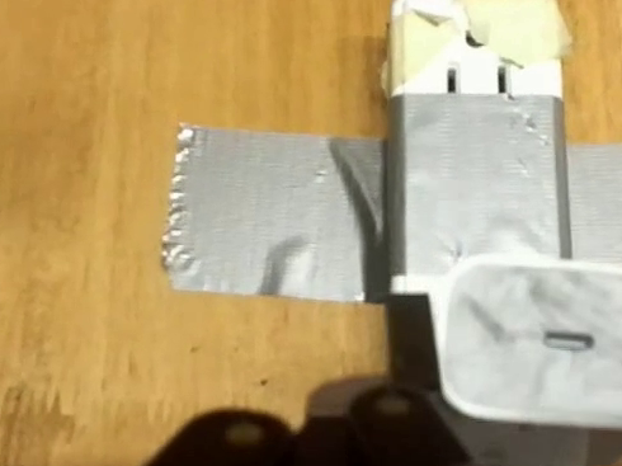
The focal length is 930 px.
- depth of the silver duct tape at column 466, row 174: 24cm
